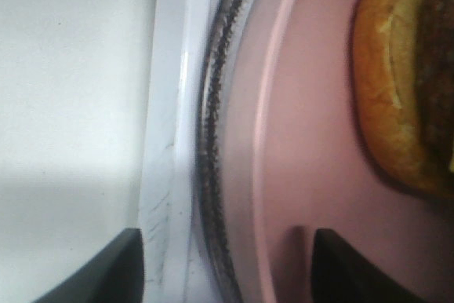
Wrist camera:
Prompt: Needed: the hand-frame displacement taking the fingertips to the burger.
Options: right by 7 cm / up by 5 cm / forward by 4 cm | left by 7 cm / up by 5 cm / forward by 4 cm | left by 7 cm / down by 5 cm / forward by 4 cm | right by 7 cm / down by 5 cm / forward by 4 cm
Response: right by 7 cm / up by 5 cm / forward by 4 cm

